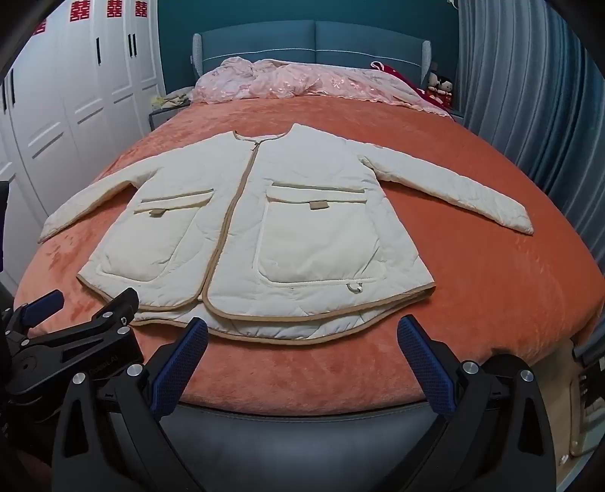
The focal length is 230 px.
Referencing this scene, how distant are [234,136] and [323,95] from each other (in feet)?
2.991

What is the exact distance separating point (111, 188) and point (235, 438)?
0.541 metres

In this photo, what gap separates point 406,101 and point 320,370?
159.5 centimetres

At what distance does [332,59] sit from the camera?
1.321m

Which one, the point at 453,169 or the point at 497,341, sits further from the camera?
the point at 453,169

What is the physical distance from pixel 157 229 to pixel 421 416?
42.6 centimetres

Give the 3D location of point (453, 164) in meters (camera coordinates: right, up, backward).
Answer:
(0.449, 0.271, -0.566)

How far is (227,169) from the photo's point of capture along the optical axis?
456mm

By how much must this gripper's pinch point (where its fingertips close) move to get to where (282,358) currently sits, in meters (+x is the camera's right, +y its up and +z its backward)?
(-0.023, -0.067, -0.091)

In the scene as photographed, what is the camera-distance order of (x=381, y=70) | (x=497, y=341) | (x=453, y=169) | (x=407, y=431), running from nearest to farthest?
(x=407, y=431) < (x=497, y=341) < (x=453, y=169) < (x=381, y=70)

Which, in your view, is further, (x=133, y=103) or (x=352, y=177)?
(x=133, y=103)

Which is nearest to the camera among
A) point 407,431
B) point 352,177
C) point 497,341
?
point 407,431

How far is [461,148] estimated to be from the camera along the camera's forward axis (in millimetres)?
695

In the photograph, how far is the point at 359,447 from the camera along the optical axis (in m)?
0.160

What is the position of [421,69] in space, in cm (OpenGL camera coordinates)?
(98.2, 155.5, -132.7)

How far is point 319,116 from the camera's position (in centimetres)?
80.9

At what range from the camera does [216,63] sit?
1283mm

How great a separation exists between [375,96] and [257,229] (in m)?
1.386

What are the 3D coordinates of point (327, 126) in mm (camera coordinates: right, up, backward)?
(79, 434, -710)

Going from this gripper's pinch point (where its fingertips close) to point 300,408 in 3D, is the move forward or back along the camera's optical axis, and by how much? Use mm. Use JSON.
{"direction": "forward", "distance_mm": 58}

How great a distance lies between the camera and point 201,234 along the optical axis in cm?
31.6

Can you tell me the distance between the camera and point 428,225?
0.357 meters

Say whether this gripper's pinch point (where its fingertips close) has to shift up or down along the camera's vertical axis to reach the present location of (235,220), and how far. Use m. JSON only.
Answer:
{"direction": "up", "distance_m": 0.087}

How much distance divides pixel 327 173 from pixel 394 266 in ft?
0.764

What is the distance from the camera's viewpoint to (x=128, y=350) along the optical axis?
0.270ft

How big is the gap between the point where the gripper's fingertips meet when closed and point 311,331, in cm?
10.8

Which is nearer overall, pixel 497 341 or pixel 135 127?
pixel 497 341
